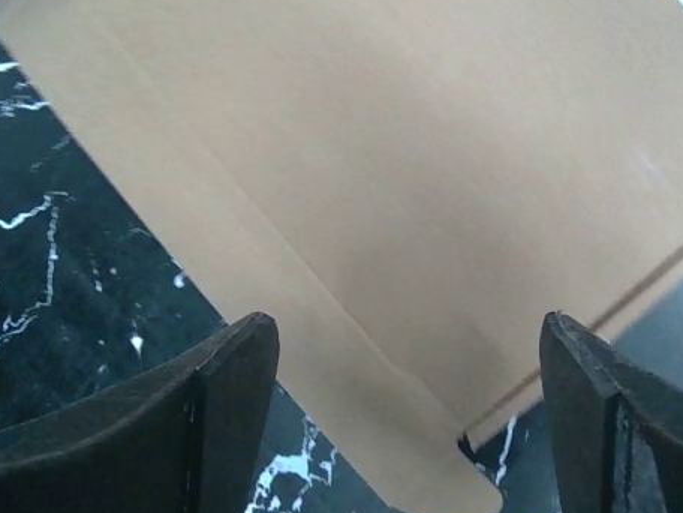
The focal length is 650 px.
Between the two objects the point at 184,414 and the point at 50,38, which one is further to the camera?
the point at 50,38

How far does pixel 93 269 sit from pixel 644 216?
0.197 metres

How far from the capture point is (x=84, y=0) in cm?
21.6

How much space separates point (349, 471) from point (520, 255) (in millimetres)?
105

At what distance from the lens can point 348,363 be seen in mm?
201

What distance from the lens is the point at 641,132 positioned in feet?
0.566

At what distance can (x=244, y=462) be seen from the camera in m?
0.128

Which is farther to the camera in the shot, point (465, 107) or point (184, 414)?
point (465, 107)

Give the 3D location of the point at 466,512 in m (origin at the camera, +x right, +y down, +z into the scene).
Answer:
(0.038, 0.078, 0.196)

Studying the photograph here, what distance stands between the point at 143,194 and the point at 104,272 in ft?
0.176

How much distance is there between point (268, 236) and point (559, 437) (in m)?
0.113

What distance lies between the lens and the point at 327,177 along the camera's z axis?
0.199 metres

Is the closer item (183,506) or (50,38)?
(183,506)

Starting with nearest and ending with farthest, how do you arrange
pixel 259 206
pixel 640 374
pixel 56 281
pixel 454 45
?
pixel 640 374
pixel 454 45
pixel 259 206
pixel 56 281

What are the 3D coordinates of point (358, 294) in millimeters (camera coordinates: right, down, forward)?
(6, 11, 199)

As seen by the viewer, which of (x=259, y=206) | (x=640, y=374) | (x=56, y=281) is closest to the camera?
(x=640, y=374)

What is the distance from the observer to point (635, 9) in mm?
171

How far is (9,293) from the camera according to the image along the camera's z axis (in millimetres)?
268

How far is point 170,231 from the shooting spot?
8.49 inches

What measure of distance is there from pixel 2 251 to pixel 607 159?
0.225m

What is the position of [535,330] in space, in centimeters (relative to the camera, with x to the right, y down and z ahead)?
(5.7, 2.2, 18.5)

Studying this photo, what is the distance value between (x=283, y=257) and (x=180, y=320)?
0.214ft

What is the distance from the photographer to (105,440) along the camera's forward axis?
80 millimetres
